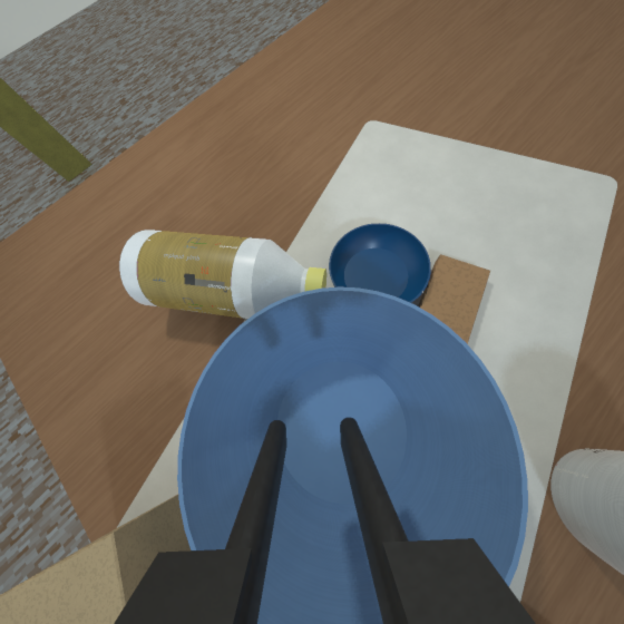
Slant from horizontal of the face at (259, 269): 34 deg
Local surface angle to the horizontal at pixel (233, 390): 67 deg
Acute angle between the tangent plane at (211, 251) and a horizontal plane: 8 deg
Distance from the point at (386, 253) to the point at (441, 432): 15.7 cm
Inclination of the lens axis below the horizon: 70 deg
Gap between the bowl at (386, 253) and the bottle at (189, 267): 0.4 cm
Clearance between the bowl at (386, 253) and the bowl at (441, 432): 2.5 cm
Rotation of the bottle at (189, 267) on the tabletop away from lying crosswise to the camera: 10 deg
